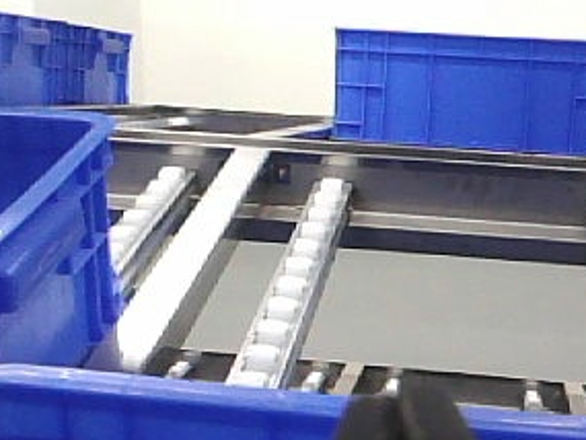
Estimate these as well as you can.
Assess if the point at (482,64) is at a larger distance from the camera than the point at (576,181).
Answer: Yep.
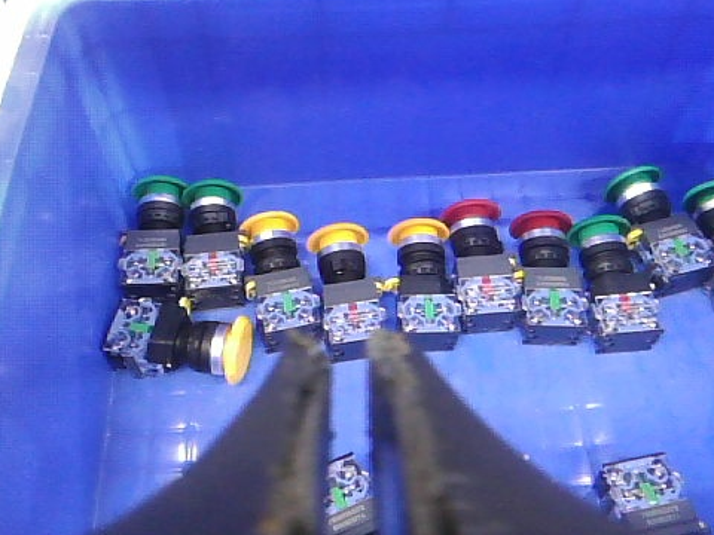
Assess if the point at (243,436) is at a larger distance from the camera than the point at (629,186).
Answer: Nope.
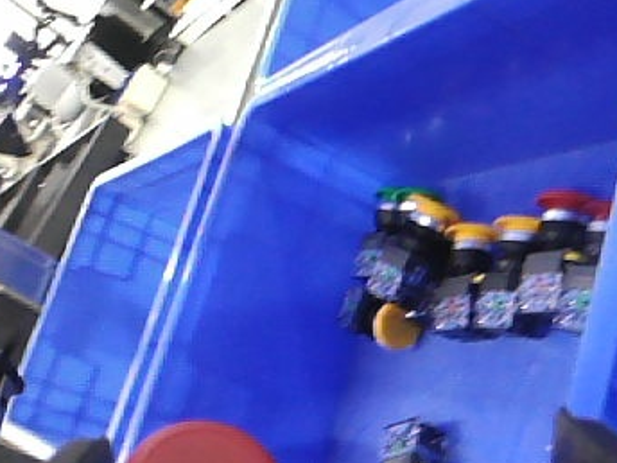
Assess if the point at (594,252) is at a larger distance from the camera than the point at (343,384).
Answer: Nope.
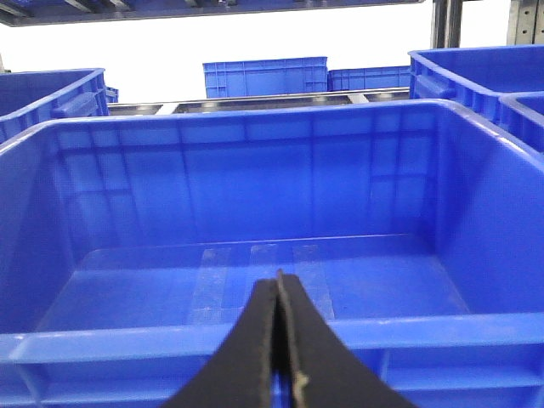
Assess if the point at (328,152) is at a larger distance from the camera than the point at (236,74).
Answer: Nope.
